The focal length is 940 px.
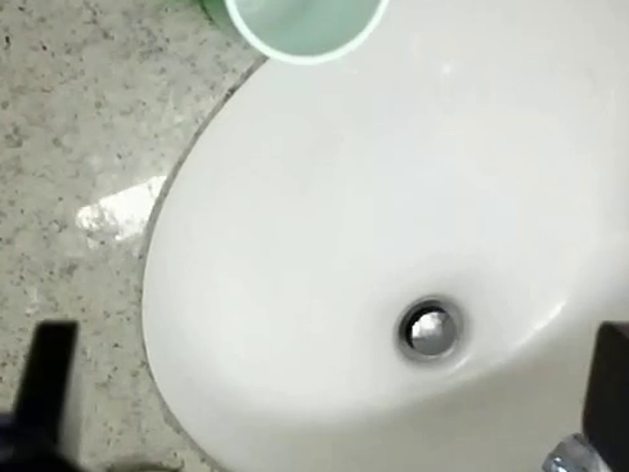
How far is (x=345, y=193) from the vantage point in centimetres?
62.4

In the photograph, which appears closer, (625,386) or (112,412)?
(625,386)

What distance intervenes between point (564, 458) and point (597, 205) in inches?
8.79

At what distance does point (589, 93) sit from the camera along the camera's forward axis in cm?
66.1

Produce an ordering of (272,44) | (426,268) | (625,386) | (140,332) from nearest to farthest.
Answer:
(625,386), (272,44), (140,332), (426,268)

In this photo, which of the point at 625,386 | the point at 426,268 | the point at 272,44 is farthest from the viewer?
the point at 426,268

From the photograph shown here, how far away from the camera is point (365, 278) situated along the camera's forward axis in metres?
0.670

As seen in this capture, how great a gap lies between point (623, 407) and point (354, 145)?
0.453 metres

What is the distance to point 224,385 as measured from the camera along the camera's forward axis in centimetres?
60.9

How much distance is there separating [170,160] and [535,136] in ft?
0.907

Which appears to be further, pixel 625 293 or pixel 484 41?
pixel 625 293

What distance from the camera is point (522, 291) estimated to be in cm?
72.4

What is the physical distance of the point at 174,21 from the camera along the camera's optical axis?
49.2cm

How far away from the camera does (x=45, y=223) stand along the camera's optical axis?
0.493 metres

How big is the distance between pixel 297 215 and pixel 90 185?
15.5cm

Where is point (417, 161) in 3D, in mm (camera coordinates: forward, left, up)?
(652, -66, 50)

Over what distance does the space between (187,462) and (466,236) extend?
0.255 metres

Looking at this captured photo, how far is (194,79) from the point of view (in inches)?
19.82

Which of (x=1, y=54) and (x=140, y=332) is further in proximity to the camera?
(x=140, y=332)

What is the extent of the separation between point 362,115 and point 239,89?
103 mm

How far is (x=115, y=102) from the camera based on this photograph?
1.609 ft

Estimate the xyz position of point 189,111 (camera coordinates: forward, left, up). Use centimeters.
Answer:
(50.6, 6.8, 6.8)

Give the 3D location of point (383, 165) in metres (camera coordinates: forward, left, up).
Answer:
(0.635, -0.043, 0.046)
